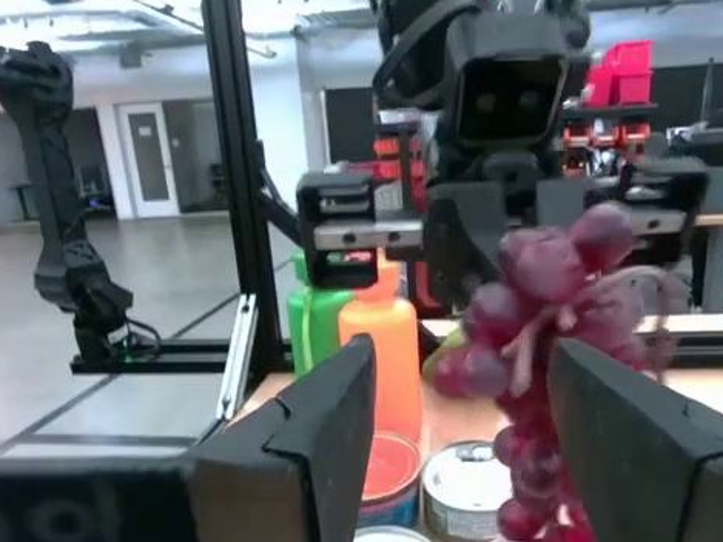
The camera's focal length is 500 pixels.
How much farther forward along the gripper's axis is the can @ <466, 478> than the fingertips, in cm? It's 20.0 cm.
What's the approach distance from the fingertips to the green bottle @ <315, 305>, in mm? About 352 mm, forward only.
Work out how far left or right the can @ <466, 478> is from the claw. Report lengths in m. Roughly 0.029 m to the right.
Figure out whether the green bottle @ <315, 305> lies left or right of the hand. That's left.
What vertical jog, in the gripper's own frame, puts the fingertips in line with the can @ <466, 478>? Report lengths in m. The up/down offset of the can @ <466, 478> from the tool axis, in gripper coordinates, is 0.221 m down.
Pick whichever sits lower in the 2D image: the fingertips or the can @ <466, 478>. The can @ <466, 478> is lower in the 2D image.
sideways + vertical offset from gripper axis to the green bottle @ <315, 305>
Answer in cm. Move 10.7 cm to the left and 14.8 cm down.
